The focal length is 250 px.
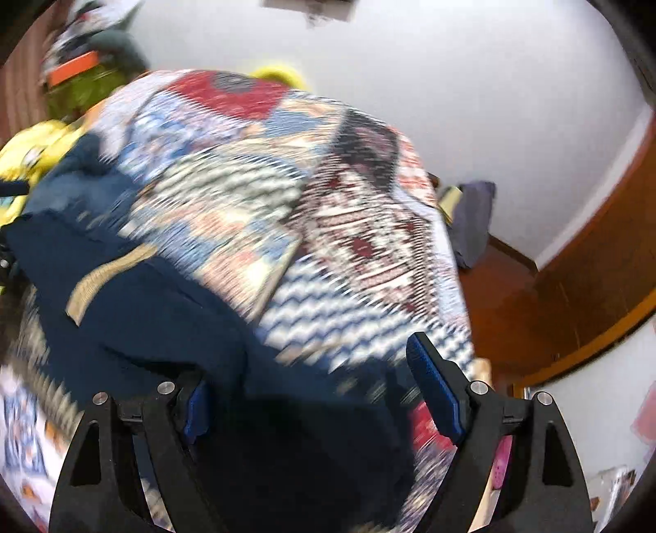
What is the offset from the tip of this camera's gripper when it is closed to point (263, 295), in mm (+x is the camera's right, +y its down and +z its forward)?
(-48, -16, 79)

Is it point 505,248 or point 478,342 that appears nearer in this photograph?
point 478,342

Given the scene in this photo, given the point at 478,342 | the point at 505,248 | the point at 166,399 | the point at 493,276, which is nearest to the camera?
the point at 166,399

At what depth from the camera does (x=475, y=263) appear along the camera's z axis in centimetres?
117.4

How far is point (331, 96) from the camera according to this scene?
1.005m

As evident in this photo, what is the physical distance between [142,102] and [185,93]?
90 millimetres

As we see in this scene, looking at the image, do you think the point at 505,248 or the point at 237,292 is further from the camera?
the point at 505,248

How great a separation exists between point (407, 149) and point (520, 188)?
3.874ft

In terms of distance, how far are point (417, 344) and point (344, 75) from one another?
4.060 feet

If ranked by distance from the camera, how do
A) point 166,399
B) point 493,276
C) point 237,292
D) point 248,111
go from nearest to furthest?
point 166,399
point 237,292
point 248,111
point 493,276

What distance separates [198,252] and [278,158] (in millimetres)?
189

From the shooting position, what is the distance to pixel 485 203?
3.486 feet

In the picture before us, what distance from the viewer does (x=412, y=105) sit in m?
0.957

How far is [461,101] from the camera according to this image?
2.833 ft

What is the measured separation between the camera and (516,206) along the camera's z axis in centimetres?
120.7

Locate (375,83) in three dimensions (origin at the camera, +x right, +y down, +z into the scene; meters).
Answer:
(0.259, -0.870, 0.910)

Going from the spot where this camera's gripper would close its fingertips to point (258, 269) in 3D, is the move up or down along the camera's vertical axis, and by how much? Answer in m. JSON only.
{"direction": "up", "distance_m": 0.038}

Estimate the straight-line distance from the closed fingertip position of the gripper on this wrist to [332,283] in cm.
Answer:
14.3

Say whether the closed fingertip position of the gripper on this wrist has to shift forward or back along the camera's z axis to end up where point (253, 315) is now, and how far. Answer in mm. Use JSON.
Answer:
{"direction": "forward", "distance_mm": 65}

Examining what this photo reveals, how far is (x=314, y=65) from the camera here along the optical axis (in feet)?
2.898

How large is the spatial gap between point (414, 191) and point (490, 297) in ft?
3.476

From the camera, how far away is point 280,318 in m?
0.206

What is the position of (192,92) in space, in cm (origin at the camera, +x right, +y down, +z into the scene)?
(-25.4, -35.8, 36.4)

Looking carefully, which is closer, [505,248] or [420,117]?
[420,117]

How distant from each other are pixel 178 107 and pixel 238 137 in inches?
5.66

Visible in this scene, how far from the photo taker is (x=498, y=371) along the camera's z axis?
0.880 meters

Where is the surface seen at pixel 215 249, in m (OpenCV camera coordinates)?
(-0.096, -0.020, 0.217)
